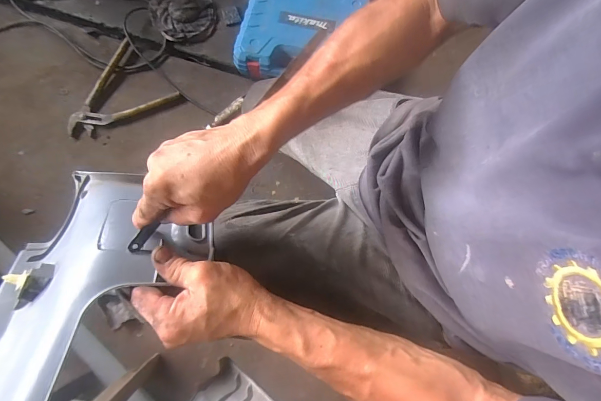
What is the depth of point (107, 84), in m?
0.697
